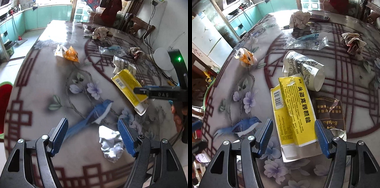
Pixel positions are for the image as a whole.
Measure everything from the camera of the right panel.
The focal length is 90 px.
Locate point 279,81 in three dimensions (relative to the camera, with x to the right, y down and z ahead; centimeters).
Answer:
(-1.1, -2.0, 14.3)

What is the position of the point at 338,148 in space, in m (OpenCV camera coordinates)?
(0.043, 0.046, 0.055)

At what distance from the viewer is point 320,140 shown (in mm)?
82

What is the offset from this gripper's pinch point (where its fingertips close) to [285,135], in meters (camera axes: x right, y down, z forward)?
(-0.013, 0.027, 0.012)

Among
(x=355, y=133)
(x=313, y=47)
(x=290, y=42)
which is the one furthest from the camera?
(x=290, y=42)

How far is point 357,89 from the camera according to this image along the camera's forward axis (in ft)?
0.483

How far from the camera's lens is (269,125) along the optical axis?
0.331ft

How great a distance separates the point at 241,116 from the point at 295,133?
14.9 centimetres

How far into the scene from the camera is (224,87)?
0.829 feet

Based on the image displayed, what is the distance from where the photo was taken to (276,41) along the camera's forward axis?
0.864ft

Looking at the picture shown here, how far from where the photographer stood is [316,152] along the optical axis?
0.376 feet

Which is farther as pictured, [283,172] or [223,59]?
[223,59]

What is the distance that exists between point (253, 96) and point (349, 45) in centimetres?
26.3

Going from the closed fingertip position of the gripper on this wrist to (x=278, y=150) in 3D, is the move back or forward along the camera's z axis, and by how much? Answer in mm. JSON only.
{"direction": "forward", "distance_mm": 20}

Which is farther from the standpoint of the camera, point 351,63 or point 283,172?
point 351,63

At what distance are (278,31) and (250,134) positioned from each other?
1.197ft

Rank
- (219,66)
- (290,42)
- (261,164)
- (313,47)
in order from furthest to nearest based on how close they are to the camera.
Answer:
(219,66) > (290,42) > (313,47) > (261,164)

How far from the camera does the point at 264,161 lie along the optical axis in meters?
0.144

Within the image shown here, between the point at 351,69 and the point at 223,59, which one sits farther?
the point at 223,59

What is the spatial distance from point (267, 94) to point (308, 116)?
0.364 ft

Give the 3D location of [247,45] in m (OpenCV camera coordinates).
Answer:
(-0.165, -0.203, 0.309)

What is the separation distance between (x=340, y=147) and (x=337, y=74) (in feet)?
0.528

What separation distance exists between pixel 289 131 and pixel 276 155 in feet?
0.212

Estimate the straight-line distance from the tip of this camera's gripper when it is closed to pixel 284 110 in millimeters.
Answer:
32

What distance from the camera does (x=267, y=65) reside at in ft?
0.751

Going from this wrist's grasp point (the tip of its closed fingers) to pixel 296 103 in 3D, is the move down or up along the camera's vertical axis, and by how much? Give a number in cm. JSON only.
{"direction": "up", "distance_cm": 2.9}

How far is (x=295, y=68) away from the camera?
0.162 m
